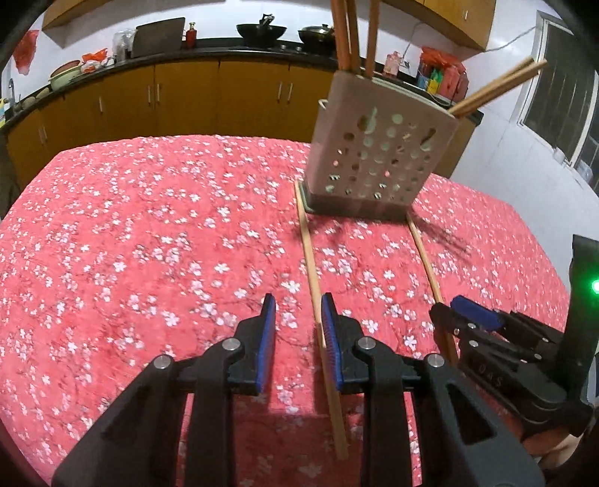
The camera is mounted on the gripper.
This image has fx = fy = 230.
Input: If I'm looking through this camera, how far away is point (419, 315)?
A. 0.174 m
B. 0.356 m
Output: A
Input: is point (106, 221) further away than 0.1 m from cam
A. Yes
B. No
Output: A
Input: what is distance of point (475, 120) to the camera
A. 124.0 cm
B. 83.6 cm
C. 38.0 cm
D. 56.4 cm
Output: A
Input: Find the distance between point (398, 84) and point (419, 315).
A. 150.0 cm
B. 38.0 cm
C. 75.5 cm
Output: A
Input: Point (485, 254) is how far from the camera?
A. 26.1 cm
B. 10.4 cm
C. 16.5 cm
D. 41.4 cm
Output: A
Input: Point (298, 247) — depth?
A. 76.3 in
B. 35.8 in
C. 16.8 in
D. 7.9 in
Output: D
